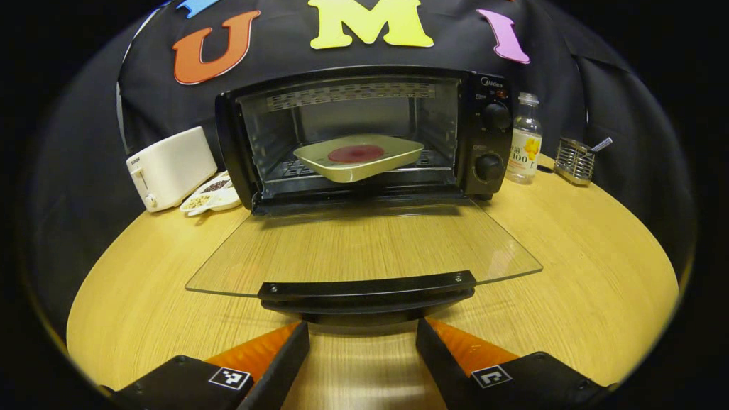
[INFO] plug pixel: Not found
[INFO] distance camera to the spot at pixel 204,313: 5.6 inches
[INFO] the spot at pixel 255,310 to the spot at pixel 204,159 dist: 19.2 inches
